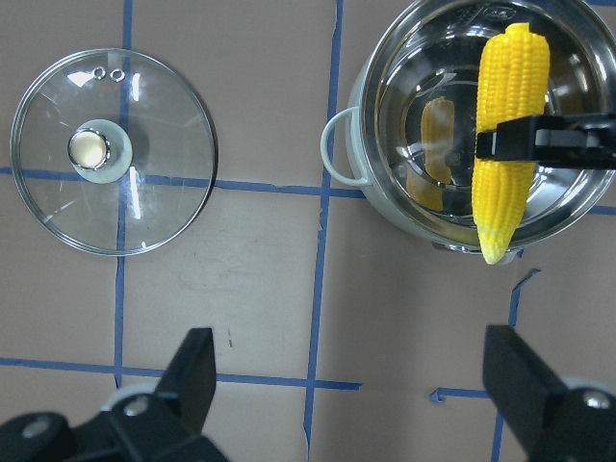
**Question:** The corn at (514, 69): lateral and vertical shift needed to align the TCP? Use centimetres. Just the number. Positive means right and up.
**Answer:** 12.8, 11.7

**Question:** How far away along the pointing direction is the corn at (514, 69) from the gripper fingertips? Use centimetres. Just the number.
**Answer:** 19.9

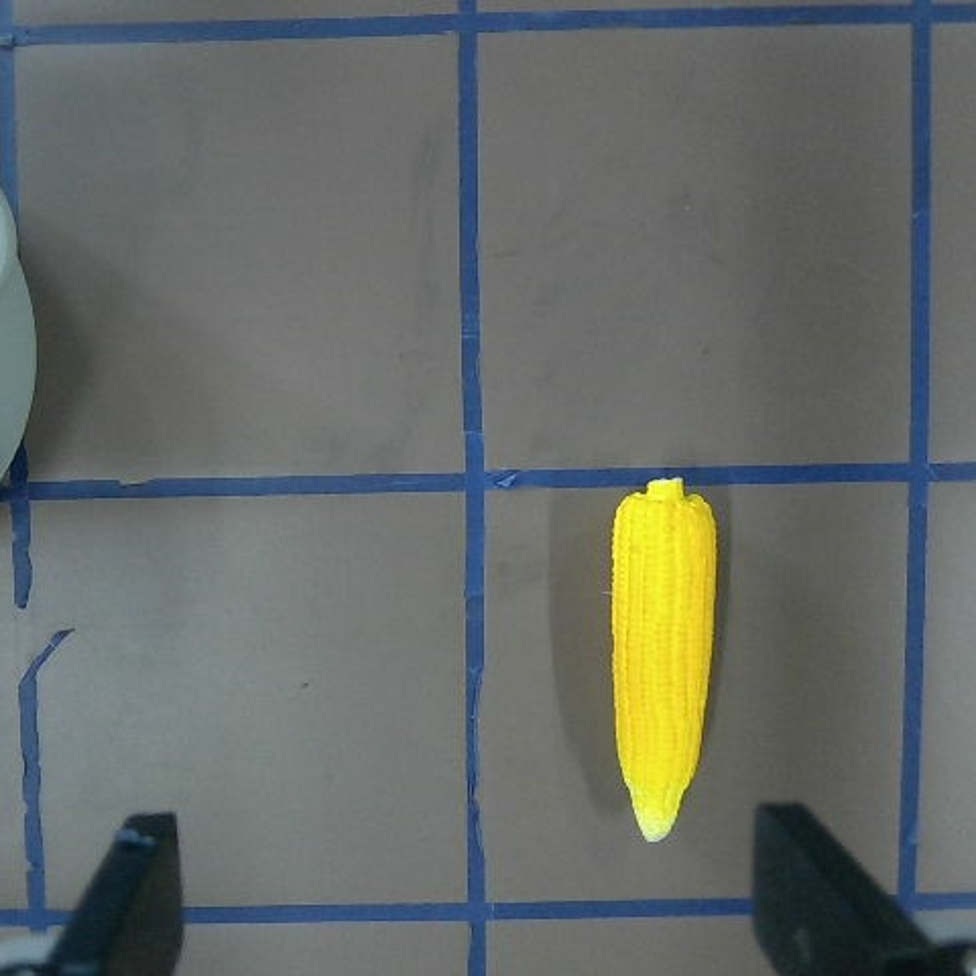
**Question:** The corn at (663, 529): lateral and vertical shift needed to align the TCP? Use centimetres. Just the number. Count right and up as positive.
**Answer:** 11.8, 0.8

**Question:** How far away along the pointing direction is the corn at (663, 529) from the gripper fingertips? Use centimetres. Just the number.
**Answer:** 30.3

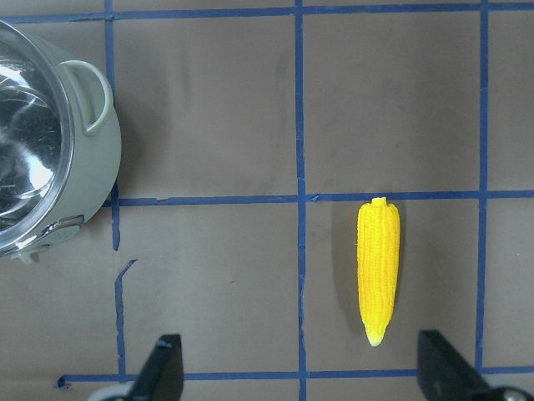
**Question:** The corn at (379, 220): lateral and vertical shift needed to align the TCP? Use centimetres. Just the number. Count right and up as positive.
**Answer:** 11.7, 0.3

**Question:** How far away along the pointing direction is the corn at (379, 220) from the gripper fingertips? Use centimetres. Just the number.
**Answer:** 30.4

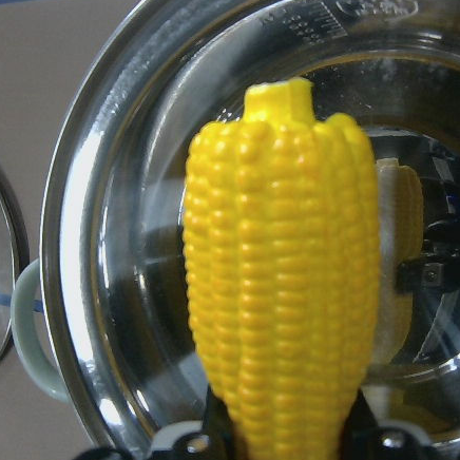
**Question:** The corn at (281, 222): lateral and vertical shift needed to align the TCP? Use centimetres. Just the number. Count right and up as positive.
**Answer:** -0.3, 6.3

